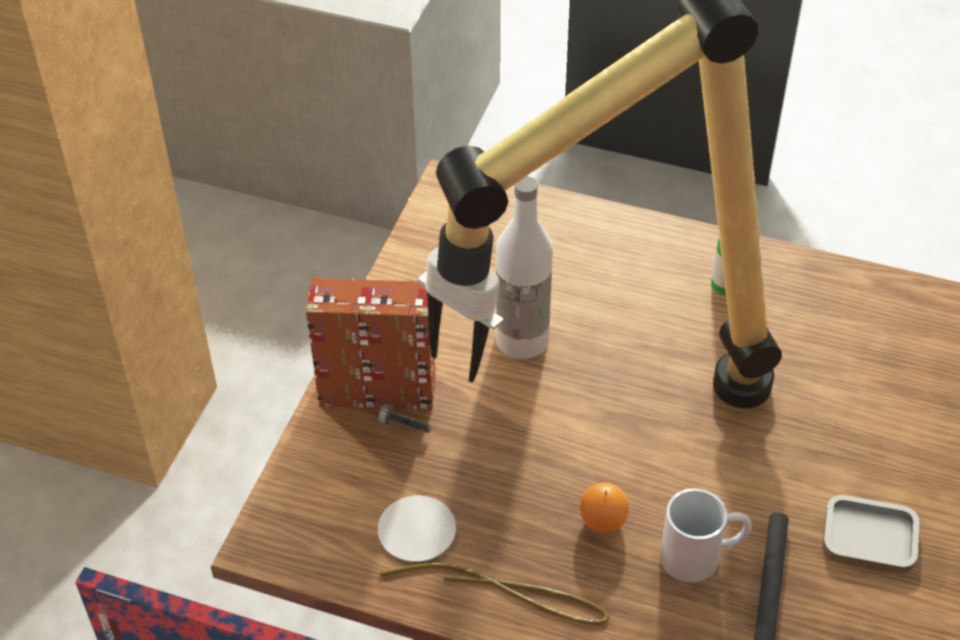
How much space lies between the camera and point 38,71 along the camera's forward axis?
2.18m

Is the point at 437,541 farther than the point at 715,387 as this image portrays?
No

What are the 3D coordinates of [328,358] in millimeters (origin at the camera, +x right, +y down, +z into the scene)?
(-200, 51, 2002)

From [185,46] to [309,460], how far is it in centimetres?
146.6

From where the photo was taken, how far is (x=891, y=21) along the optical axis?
3.91 meters

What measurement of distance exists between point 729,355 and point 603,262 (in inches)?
11.81

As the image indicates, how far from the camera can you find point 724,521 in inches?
72.27

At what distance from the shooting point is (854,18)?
12.845 feet

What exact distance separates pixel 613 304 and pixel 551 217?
0.20 metres

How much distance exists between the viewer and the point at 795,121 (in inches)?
143.75

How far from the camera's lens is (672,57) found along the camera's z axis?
1.58 meters

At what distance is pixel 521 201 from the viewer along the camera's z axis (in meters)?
1.94

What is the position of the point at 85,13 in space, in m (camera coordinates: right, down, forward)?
(-0.586, -0.455, 2.257)

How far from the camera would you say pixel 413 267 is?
225.4 cm

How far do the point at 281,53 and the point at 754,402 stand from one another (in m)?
1.48

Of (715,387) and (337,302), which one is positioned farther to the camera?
(715,387)
